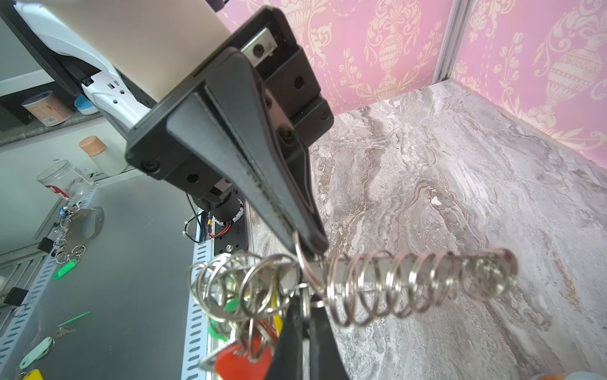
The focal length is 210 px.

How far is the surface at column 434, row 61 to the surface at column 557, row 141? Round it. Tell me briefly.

Around 41 cm, point to point.

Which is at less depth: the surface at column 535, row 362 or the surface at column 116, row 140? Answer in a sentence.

The surface at column 535, row 362 is in front.

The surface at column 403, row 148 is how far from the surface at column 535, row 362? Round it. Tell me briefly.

About 41 cm, straight-line.

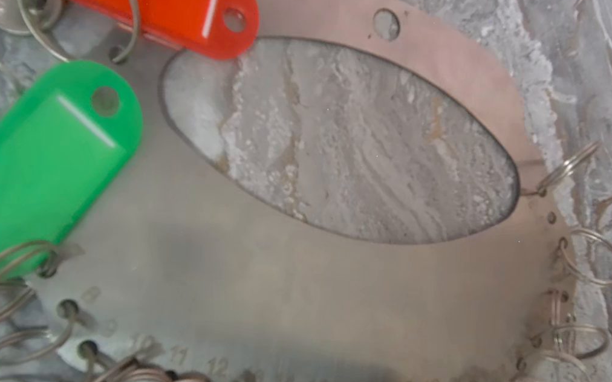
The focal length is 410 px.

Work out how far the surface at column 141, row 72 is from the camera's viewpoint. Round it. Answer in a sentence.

The surface at column 141, row 72 sits about 11 cm away.

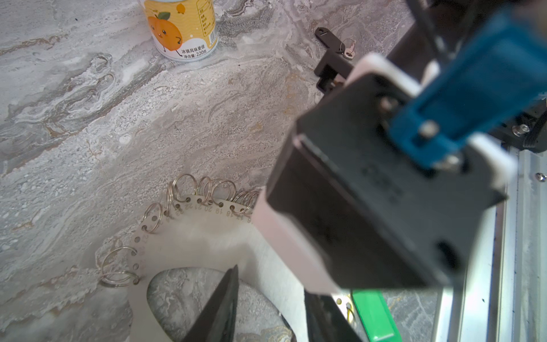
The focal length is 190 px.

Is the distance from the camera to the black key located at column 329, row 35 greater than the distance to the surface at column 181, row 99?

Yep.

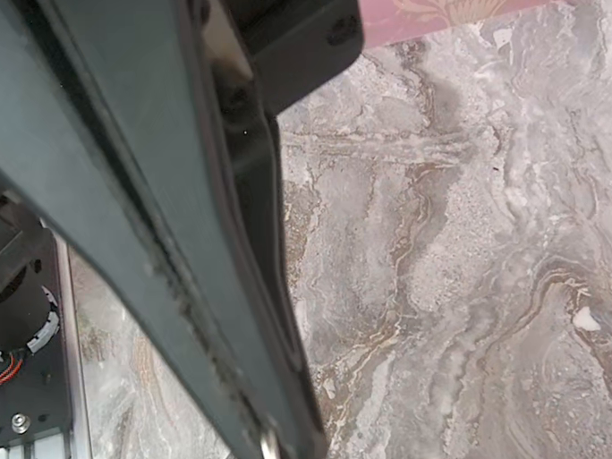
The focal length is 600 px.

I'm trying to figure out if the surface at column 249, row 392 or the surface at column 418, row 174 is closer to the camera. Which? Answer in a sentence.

The surface at column 249, row 392 sits closer.

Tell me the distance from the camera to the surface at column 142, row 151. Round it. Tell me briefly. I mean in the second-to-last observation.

Roughly 18 cm from the viewpoint.

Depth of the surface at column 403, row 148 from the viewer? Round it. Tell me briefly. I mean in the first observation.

Somewhere near 55 cm.

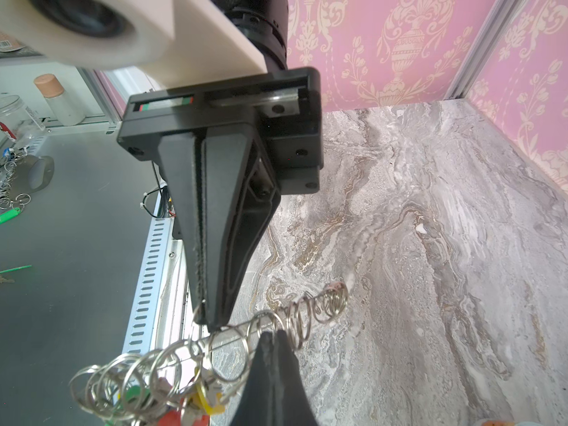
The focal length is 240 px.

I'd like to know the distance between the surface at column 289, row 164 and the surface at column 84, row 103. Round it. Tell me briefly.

Around 80 cm, point to point.

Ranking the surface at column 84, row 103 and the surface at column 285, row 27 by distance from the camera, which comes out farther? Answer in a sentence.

It would be the surface at column 84, row 103.

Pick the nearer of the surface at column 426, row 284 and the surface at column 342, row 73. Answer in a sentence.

It's the surface at column 426, row 284.

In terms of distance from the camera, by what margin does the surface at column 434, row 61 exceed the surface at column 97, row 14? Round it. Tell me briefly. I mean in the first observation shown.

64 cm, approximately.

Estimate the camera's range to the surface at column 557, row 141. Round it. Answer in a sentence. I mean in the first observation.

It's roughly 49 cm from the lens.

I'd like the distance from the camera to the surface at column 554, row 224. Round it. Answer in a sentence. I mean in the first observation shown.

I'd say 37 cm.

